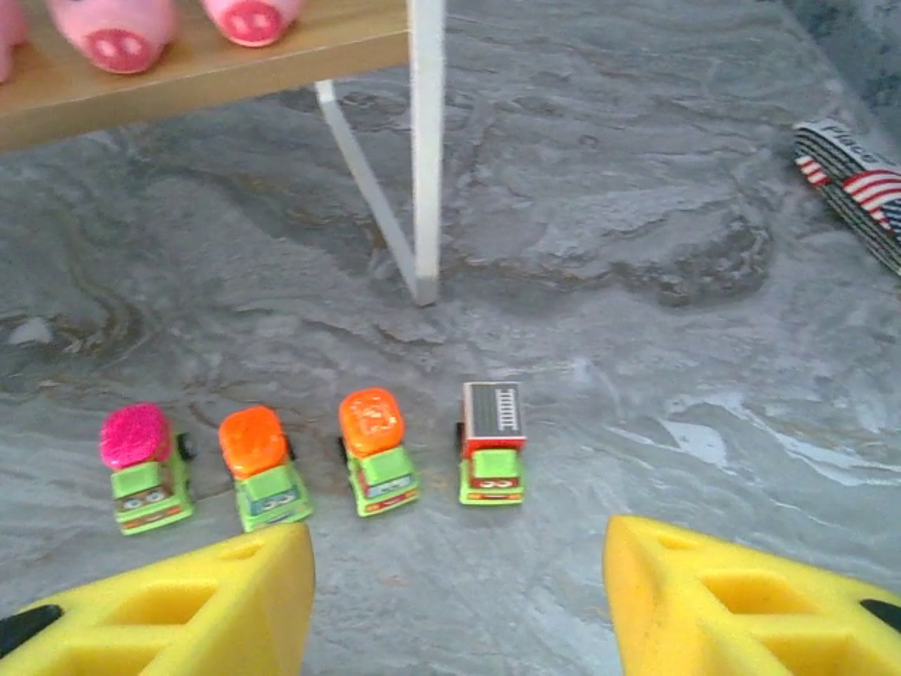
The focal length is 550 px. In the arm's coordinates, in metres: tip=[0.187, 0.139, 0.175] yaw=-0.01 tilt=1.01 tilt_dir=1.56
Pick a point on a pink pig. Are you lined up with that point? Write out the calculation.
Pink pig: at (123, 35)
Spot straight below the gripper: (458, 632)
Error right in the image ≈ -0.091 m
Error up in the image ≈ 0.134 m
Image right, in the arm's axes = (cos(yaw), sin(yaw)) = (cos(-0.01), sin(-0.01)) = (1.000, -0.010)
Image up, in the arm's axes = (-sin(yaw), cos(yaw)) = (0.010, 1.000)
Move = error right * image right + error up * image up = -0.091 * (1.000, -0.010) + 0.134 * (0.010, 1.000) = (-0.090, 0.135) m
Target = tip + move = (0.187, 0.139) + (-0.090, 0.135) = (0.097, 0.274) m
Length of the move = sqrt((-0.090)^2 + 0.135^2) = 0.162 m
Lined up (within 0.02 m)? 0.162 >= 0.02, so no
